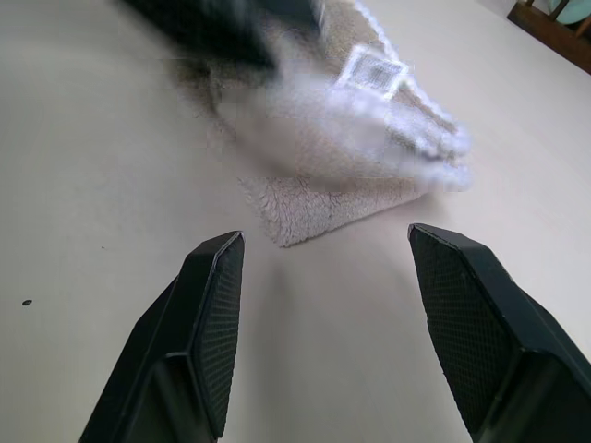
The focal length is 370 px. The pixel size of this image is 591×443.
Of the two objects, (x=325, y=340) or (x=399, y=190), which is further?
(x=399, y=190)

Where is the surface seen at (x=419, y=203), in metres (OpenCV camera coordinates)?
(0.063, -0.008, 0.178)

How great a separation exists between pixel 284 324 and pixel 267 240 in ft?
0.122

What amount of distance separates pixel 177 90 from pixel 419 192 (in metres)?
0.139

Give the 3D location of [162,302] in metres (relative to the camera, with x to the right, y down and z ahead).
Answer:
(-0.024, 0.015, 0.067)

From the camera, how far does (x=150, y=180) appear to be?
15.8 cm

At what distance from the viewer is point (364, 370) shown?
116 millimetres

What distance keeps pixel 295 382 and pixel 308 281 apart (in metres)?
0.039

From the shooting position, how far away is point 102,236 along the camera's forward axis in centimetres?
13.6

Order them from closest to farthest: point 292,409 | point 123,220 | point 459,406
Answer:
point 459,406
point 292,409
point 123,220

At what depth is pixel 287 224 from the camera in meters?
0.154

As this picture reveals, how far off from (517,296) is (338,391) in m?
0.067

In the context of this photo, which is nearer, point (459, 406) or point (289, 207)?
point (459, 406)

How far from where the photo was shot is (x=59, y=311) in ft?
0.381

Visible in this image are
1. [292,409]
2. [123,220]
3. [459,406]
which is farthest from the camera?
[123,220]

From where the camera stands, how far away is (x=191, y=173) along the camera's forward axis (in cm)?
16.5

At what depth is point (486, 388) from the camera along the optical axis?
6.4cm

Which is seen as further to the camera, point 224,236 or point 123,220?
point 123,220

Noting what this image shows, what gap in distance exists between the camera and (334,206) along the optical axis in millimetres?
161

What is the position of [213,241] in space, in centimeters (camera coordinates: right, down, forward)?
(-1.9, 0.5, 9.0)

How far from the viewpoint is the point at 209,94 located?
7.97 inches

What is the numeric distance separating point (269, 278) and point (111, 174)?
83mm

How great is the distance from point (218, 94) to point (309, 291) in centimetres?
11.5
